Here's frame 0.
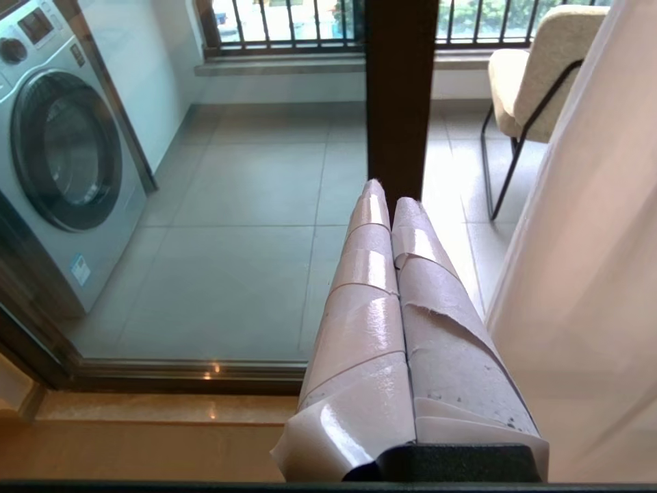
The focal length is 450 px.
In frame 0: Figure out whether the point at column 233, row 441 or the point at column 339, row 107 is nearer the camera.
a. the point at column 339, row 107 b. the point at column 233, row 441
a
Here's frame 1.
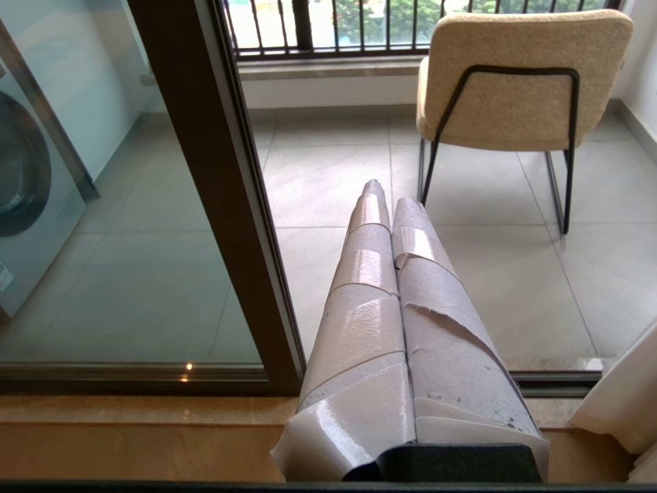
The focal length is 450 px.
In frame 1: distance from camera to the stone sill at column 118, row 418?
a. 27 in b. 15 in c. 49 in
c
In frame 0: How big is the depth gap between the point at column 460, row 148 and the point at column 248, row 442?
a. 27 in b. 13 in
a
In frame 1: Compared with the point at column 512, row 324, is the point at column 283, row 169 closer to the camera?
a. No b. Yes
a
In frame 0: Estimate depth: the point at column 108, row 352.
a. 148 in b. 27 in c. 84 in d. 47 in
d
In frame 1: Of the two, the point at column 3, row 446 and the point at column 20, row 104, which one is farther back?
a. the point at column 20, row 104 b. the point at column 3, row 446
b
